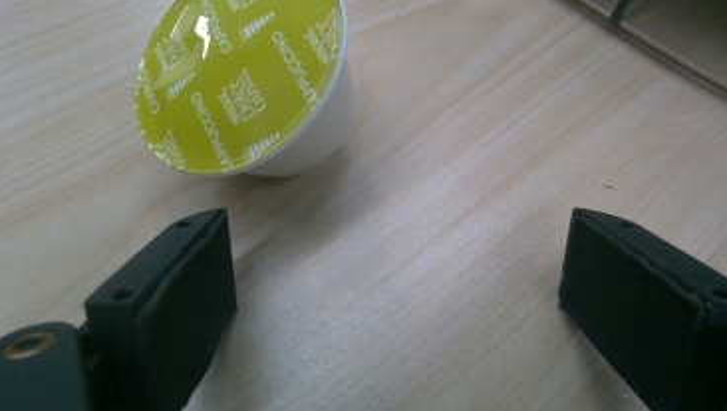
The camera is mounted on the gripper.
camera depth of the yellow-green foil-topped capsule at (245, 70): 4 inches
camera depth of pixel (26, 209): 5 inches
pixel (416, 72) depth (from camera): 6 inches
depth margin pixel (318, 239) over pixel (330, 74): 1 inch
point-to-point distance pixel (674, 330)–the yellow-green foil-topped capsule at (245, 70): 4 inches
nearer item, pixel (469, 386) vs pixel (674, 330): Pixel (674, 330)
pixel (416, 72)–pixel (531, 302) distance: 3 inches
